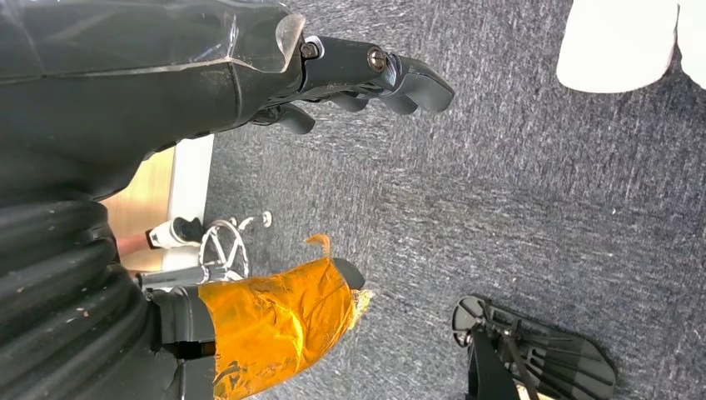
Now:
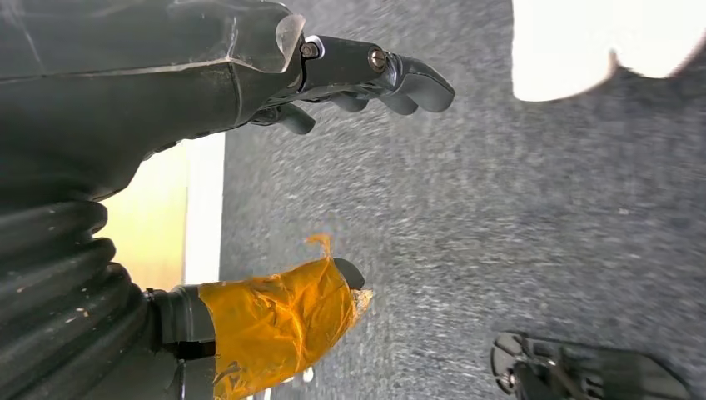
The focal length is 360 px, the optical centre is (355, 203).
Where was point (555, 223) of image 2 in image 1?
[546, 207]
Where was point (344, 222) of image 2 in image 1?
[339, 157]
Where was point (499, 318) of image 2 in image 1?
[469, 281]
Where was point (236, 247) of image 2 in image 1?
[227, 158]
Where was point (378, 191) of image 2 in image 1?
[379, 134]
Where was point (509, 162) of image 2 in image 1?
[517, 135]
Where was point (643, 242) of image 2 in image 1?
[622, 243]
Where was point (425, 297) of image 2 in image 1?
[406, 247]
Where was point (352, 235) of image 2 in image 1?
[345, 172]
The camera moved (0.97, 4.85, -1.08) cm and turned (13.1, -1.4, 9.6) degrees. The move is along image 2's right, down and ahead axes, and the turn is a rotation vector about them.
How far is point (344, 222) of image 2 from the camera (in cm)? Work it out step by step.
In image 1: (339, 157)
Lens distortion: small
Without the rotation = (339, 157) rotated by (-13.1, 1.4, -9.6) degrees = (347, 242)
Shift in y = 242 - 222 = 20 px
Pixels from centre = 242 - 203 = 39 px
Depth = (focal length × move down - pixels from centre × move ahead) / shift = (360 × 4.85 - 39 × (-1.08)) / 20 = (1746 - (-42.12)) / 20 = 1788.12 / 20 = 89.4 cm
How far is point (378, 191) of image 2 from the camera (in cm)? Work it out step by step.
In image 1: (379, 134)
Lens distortion: small
Without the rotation = (379, 134) rotated by (-13.1, 1.4, -9.6) degrees = (383, 213)
Shift in y = 213 - 191 = 22 px
Pixels from centre = 213 - 203 = 10 px
Depth = (focal length × move down - pixels from centre × move ahead) / shift = (360 × 4.85 - 10 × (-1.08)) / 22 = (1746 - (-10.8)) / 22 = 1756.8 / 22 = 79.9 cm
